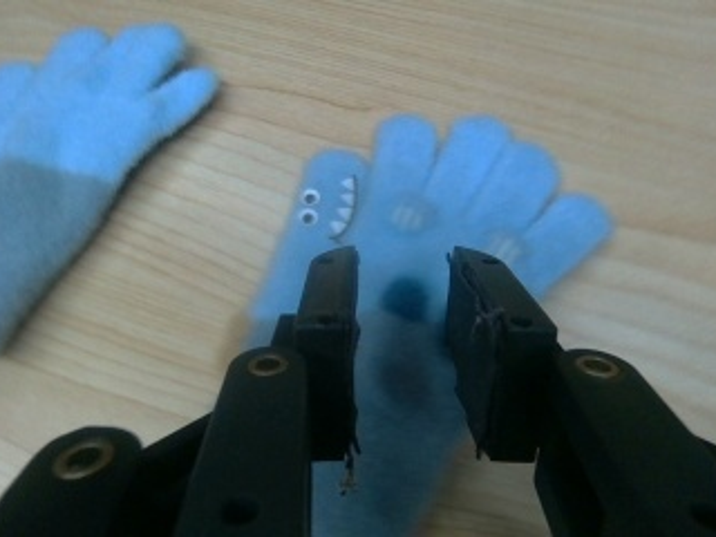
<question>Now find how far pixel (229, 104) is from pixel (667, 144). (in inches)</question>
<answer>Best guess: 6.0 in.</answer>
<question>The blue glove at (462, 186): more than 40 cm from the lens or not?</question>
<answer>no</answer>
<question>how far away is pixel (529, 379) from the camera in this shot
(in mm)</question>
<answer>It's 75 mm away.</answer>
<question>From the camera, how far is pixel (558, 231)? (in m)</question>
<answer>Close to 0.149 m.</answer>
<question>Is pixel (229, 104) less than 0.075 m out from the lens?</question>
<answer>no</answer>
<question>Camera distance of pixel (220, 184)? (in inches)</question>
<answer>Somewhere near 6.4 in.</answer>
